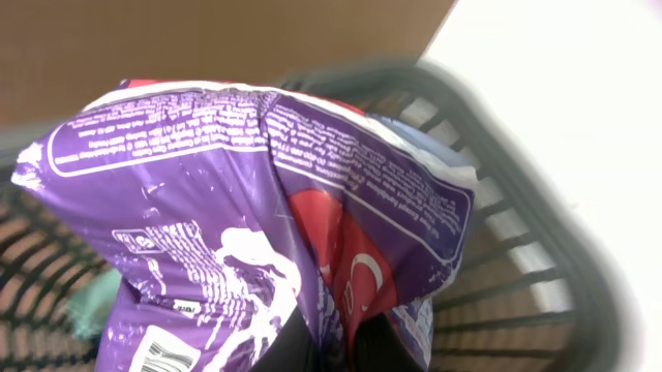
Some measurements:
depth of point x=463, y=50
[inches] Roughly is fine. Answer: 22 inches.
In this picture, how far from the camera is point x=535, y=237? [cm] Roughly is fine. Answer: 29 centimetres or so.
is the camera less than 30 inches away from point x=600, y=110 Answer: yes
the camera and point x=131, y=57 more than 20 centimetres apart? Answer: yes
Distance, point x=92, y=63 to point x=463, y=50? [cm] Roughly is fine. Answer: About 52 centimetres apart.
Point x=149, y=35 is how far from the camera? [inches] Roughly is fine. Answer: Maybe 13 inches.
